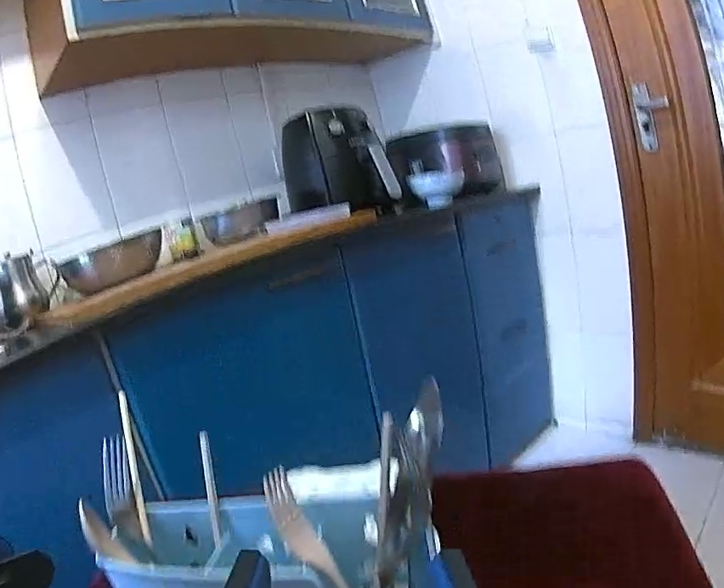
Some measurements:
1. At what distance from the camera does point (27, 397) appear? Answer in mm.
I'd say 588 millimetres.
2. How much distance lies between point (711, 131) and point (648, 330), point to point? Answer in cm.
Best guess: 60.9 centimetres.
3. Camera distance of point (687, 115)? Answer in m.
That's 1.116 metres.
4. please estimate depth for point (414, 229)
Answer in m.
Looks like 1.139 metres.
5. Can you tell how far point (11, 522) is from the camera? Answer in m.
0.547 metres, roughly.
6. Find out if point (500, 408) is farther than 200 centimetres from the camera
No
